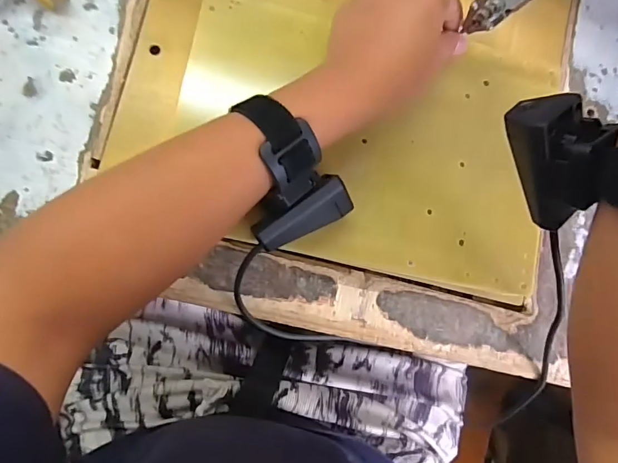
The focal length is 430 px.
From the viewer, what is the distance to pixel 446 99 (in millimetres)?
345

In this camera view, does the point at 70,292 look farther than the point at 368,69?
No

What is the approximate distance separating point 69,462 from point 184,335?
0.146 meters

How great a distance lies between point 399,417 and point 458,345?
13.4 centimetres

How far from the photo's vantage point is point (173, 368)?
421 mm

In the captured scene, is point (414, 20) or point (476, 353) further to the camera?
point (476, 353)

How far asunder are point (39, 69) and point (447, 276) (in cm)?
35.5

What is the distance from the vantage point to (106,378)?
0.404m

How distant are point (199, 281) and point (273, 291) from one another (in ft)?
0.192

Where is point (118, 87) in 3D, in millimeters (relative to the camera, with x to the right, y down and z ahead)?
(-152, -115, 342)

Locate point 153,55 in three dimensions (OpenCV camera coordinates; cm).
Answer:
(-12.7, -14.4, 35.0)

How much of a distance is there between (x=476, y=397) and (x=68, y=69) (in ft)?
3.265

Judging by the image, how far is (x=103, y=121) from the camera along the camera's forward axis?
1.105ft

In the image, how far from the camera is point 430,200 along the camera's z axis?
337mm

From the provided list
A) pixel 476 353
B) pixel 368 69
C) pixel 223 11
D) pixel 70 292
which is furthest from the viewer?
pixel 476 353

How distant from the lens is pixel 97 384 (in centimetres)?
40.6

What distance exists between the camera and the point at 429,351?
359mm

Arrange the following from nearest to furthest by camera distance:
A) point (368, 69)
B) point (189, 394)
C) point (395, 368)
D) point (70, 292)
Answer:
point (70, 292) < point (368, 69) < point (189, 394) < point (395, 368)

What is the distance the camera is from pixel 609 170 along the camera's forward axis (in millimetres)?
199

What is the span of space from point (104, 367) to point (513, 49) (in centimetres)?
48.5

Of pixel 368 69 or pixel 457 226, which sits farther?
pixel 457 226

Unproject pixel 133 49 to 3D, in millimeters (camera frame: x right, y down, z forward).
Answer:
(-142, -147, 347)

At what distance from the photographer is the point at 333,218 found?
298mm
